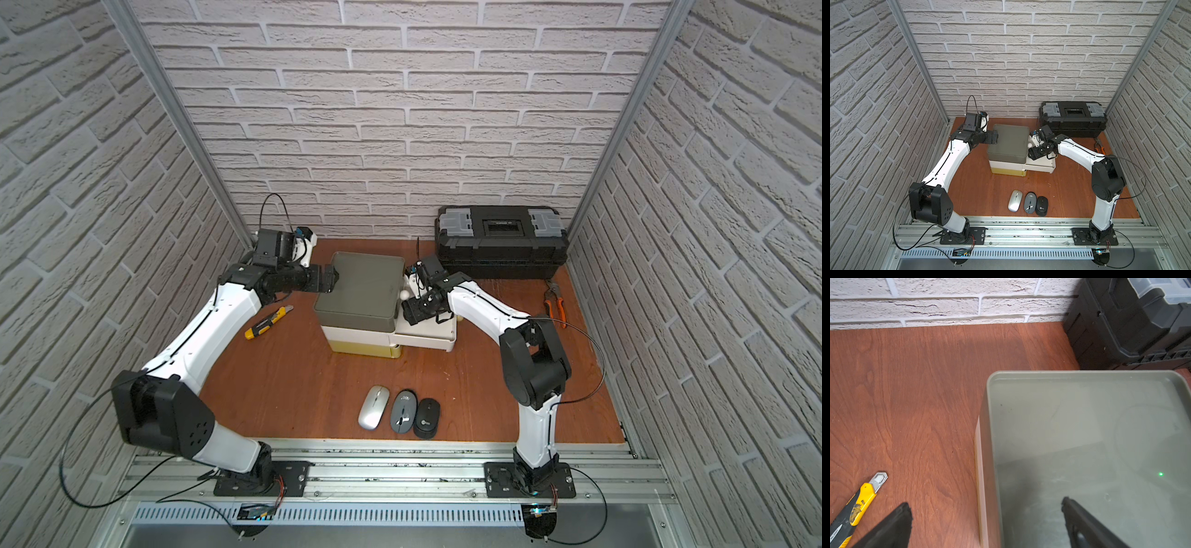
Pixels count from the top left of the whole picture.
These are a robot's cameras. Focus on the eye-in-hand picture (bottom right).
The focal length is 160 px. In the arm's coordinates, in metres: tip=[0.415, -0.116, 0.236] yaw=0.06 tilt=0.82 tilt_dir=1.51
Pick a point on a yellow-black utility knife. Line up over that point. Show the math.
Yellow-black utility knife: pixel (850, 512)
Going straight down, the gripper lands at: (987, 504)
Error right in the image ~ -0.196 m
Error up in the image ~ -0.035 m
Image right, in the arm's axes = (cos(yaw), sin(yaw)) = (cos(0.06), sin(0.06)) = (0.998, 0.060)
Image up, in the arm's axes = (-sin(yaw), cos(yaw)) = (-0.060, 0.998)
Move = error right * image right + error up * image up = -0.196 * (0.998, 0.060) + (-0.035) * (-0.060, 0.998) = (-0.194, -0.047) m
Goal = tip + move = (0.415, -0.116) + (-0.194, -0.047) = (0.221, -0.163) m
Distance to move = sqrt((-0.194)**2 + (-0.047)**2) = 0.200 m
Lined up before moving (within 0.02 m)? 0.200 >= 0.02, so no
